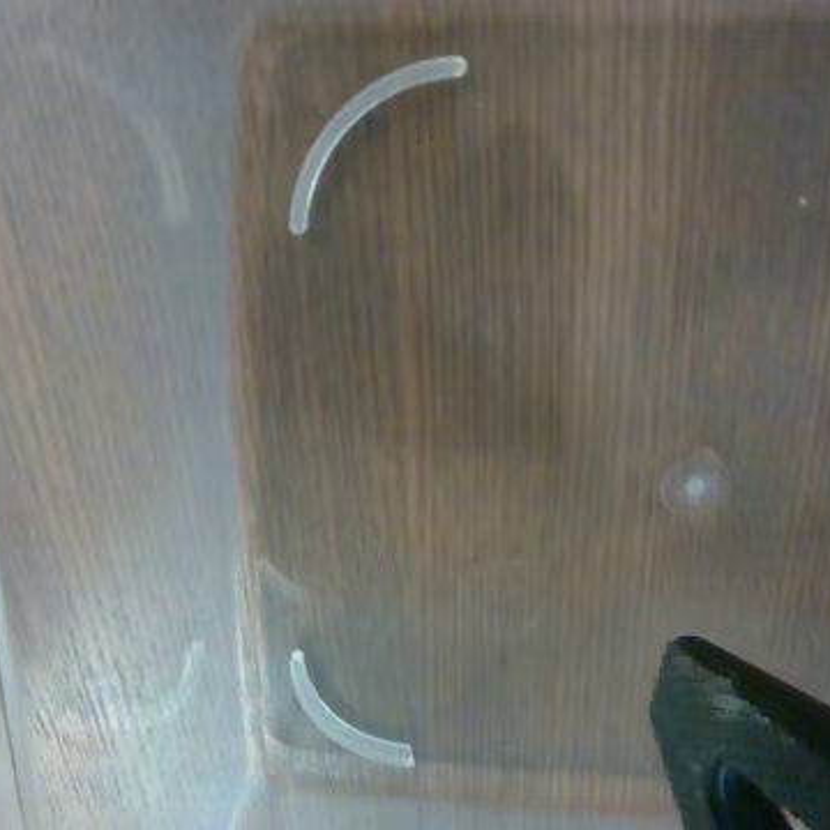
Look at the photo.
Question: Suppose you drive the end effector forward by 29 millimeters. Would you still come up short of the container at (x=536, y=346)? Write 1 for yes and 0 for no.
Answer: 1

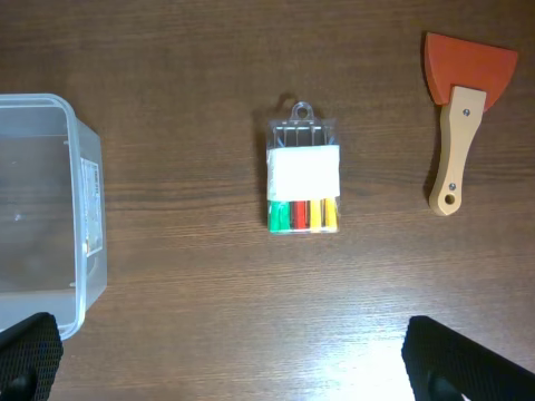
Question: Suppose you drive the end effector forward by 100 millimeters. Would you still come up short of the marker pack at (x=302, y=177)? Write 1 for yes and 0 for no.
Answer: 1

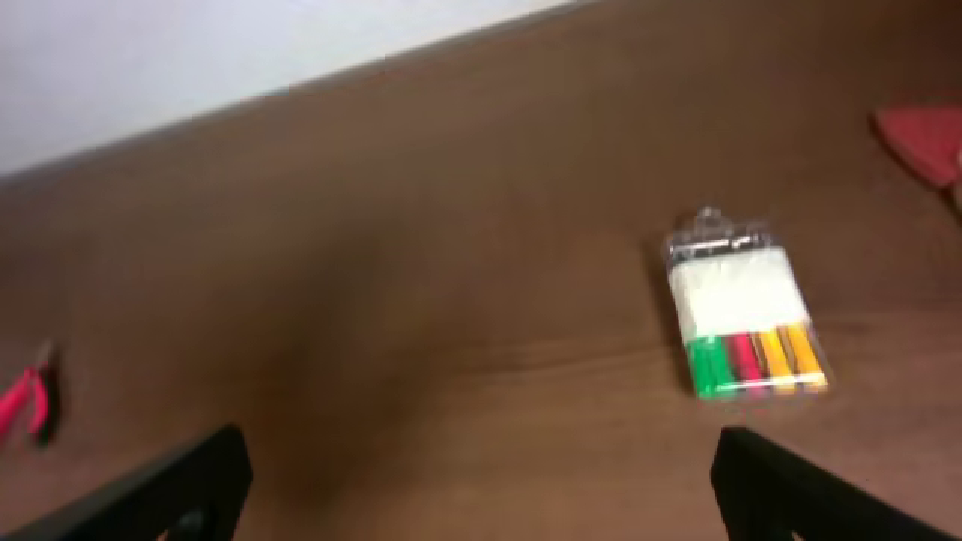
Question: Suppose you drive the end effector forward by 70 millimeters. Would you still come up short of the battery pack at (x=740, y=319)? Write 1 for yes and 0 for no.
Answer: 1

